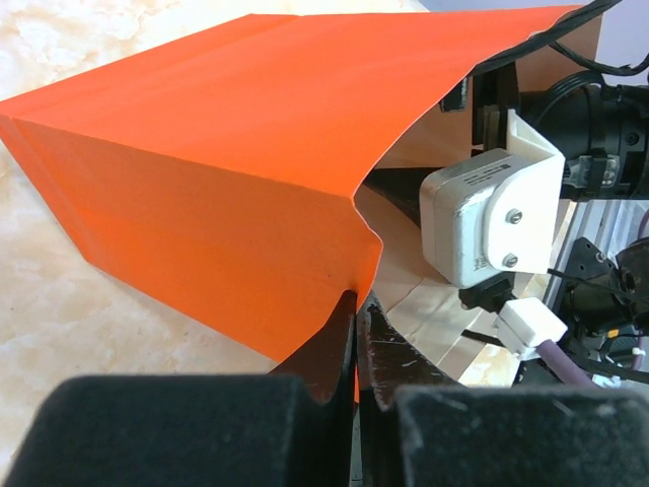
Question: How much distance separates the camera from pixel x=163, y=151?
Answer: Approx. 165 millimeters

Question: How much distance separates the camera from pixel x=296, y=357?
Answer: Approx. 90 millimeters

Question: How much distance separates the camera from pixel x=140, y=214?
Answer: Approx. 210 millimeters

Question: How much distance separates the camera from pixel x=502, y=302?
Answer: Approx. 167 millimeters

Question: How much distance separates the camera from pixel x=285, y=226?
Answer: Approx. 140 millimeters

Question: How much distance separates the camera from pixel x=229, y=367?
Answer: Approx. 338 millimeters

